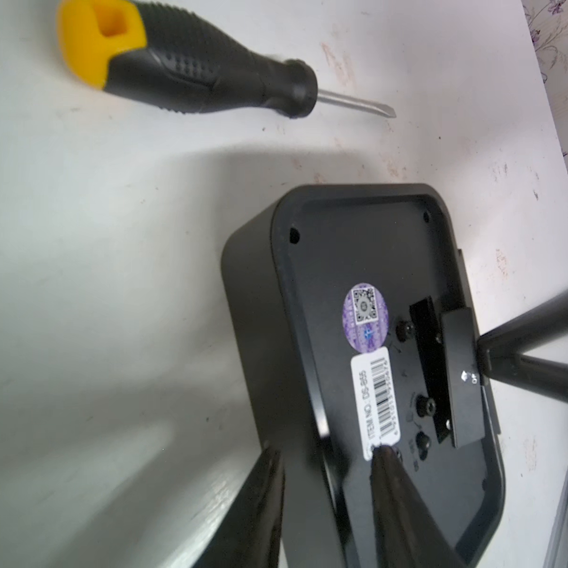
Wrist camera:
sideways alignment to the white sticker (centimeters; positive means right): 1.5
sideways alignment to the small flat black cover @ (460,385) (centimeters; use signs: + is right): 5.5
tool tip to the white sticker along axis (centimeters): 1.9
